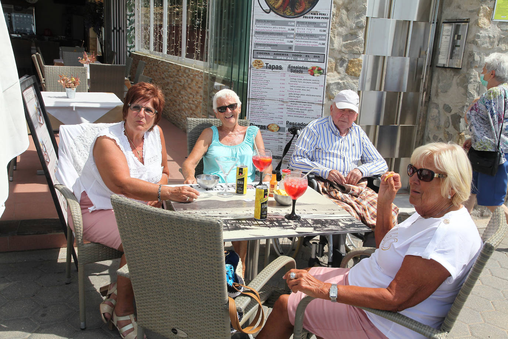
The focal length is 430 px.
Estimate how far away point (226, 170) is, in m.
2.46
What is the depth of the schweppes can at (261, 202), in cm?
208.8
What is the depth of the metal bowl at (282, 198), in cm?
234.4
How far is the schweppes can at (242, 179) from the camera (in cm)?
247.3
